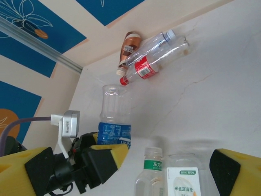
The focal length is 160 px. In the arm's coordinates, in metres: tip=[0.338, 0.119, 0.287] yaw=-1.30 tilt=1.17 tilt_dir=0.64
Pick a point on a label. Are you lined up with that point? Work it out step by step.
Label: pixel (116, 135)
Spot straight below the gripper: (235, 184)
Gap right in the picture ≈ -0.131 m
Gap up in the picture ≈ 0.073 m
Picture right, in the arm's axes = (cos(yaw), sin(yaw)) = (cos(-1.30), sin(-1.30)) = (0.267, -0.964)
Picture up, in the arm's axes = (-sin(yaw), cos(yaw)) = (0.964, 0.267)
Move = gap right · picture right + gap up · picture up = -0.131 · (0.267, -0.964) + 0.073 · (0.964, 0.267) = (0.035, 0.146) m
Target = tip + move = (0.338, 0.119) + (0.035, 0.146) = (0.373, 0.265) m
Distance to move = √(0.035² + 0.146²) = 0.150 m
Lined up (within 0.02 m)? 0.150 ≥ 0.02, so no
